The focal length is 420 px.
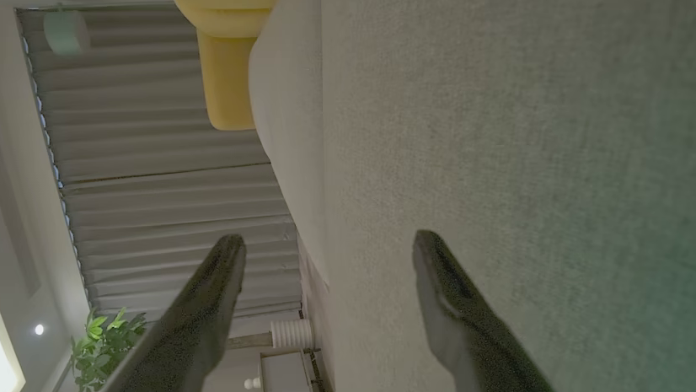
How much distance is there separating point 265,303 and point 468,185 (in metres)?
4.26

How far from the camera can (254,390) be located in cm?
325.1

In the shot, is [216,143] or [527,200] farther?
[216,143]

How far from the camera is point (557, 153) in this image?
0.375 feet

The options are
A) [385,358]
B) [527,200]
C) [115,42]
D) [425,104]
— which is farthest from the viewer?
[115,42]

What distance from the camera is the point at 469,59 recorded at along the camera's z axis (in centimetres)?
15.0

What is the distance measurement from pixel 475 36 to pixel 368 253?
0.17 meters

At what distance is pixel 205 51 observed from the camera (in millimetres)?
2620

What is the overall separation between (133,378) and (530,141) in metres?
0.12

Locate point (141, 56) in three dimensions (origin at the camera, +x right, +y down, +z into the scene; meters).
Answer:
(-1.662, -1.129, 3.285)

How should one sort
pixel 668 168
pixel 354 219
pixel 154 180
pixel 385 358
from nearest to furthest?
pixel 668 168, pixel 385 358, pixel 354 219, pixel 154 180

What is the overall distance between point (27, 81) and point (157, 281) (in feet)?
6.58

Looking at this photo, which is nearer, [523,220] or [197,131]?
[523,220]

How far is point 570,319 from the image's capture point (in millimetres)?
115

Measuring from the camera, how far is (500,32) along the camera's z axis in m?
0.13

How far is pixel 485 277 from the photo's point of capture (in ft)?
0.48

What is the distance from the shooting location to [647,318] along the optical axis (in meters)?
0.10

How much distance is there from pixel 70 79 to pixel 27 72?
0.29m

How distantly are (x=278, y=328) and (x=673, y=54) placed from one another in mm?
3652

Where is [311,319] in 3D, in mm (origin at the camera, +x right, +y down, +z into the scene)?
(-323, 1081, 3586)

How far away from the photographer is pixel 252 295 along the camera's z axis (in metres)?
4.08

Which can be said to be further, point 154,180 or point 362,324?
point 154,180

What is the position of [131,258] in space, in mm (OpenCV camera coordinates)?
(-2022, 584, 3741)
